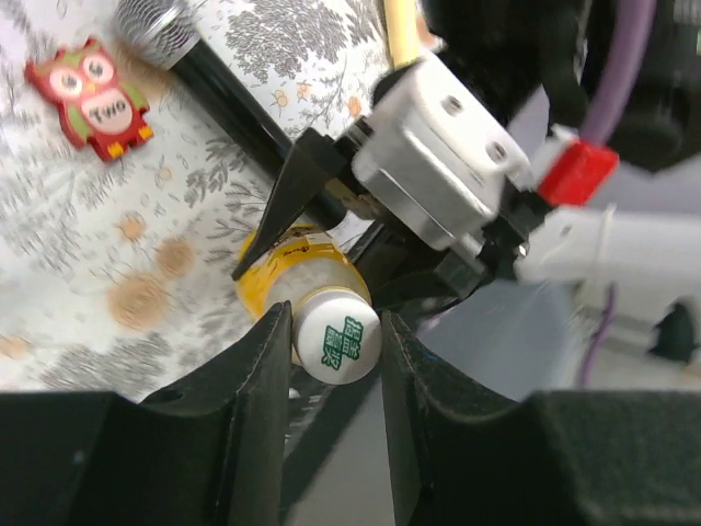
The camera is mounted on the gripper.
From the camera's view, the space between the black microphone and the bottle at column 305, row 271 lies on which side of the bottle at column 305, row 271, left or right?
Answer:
left
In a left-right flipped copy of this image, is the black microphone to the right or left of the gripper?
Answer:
right
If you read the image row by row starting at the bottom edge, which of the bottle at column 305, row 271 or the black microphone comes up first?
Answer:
the bottle
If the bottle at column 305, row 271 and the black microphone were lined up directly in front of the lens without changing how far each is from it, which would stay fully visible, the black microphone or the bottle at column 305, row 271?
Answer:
the bottle
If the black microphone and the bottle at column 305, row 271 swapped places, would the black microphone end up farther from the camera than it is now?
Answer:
no
